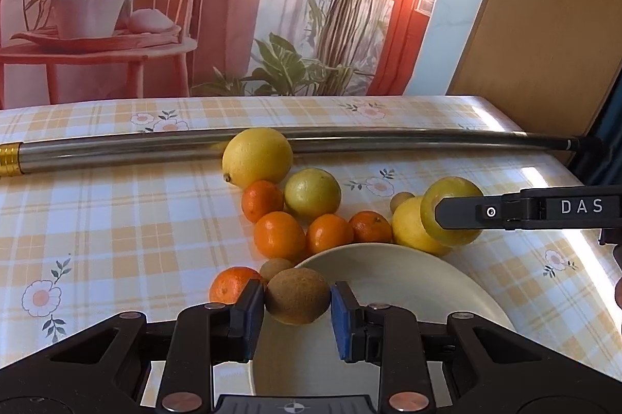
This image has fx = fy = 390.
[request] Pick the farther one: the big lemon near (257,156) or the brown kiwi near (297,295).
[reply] Looks like the big lemon.
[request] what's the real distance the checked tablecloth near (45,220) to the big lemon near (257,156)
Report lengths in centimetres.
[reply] They're about 18.6 cm apart.
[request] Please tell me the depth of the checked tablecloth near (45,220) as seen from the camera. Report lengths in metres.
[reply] 0.266 m, roughly.
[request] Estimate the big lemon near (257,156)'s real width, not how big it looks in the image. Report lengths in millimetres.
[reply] Something like 61 mm.
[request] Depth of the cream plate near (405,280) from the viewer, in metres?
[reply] The depth is 0.283 m.
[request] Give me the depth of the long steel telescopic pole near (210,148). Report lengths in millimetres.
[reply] I'd estimate 353 mm.
